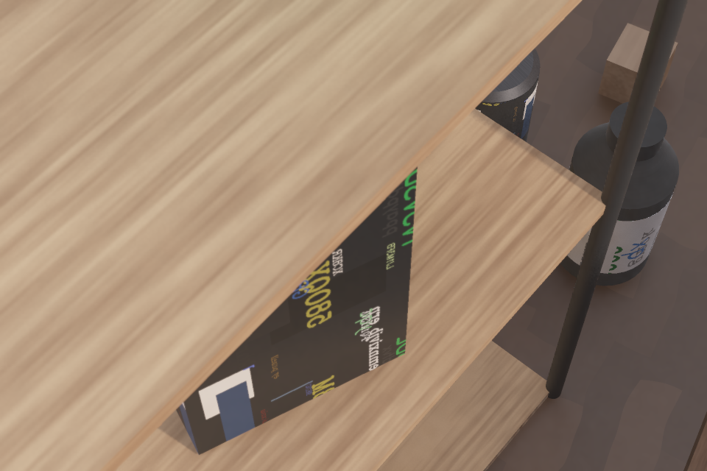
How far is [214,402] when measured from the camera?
1.539ft

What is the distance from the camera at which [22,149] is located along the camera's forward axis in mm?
336

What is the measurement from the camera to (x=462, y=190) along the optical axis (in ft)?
1.846

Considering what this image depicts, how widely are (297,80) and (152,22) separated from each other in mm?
46

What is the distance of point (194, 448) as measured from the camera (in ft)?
1.646

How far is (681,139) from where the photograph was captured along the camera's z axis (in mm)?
823

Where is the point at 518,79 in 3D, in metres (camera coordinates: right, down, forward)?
(0.087, -0.082, 0.680)

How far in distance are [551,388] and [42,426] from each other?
464mm

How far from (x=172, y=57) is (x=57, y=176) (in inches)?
1.86

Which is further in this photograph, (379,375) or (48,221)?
(379,375)

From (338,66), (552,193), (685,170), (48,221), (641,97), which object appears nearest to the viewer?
(48,221)

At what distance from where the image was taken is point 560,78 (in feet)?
2.786

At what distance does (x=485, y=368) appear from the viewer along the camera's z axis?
0.734 meters

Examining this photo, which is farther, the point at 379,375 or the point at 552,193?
the point at 552,193

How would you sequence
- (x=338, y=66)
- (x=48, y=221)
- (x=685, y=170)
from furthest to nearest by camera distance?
(x=685, y=170) → (x=338, y=66) → (x=48, y=221)

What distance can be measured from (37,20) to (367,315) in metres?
0.173

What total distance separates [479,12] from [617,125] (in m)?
0.335

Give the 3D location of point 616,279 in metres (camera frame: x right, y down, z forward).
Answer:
(0.155, 0.026, 0.763)

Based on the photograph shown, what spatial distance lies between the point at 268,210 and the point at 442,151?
0.256 m

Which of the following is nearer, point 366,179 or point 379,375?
point 366,179

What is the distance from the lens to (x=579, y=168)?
705 millimetres

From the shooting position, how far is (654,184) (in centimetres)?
69.2

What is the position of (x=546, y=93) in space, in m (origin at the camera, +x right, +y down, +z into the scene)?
(0.126, -0.092, 0.843)
